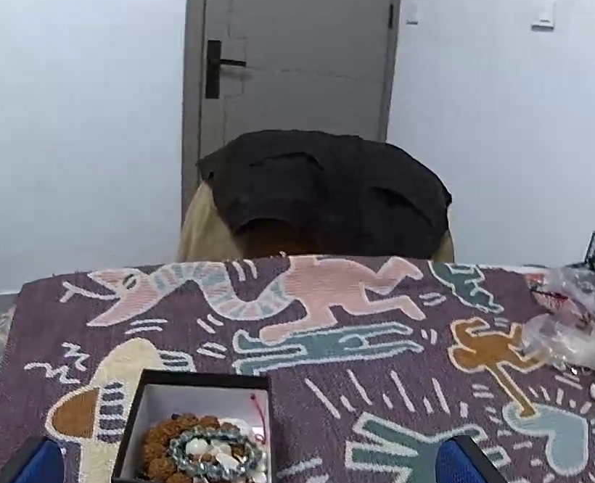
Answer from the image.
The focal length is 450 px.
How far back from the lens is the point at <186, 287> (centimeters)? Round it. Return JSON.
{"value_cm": 55}
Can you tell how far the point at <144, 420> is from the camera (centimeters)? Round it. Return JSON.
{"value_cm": 31}
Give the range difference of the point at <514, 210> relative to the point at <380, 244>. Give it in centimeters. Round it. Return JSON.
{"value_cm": 46}
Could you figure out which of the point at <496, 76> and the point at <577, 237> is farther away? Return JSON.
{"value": "point at <496, 76>"}
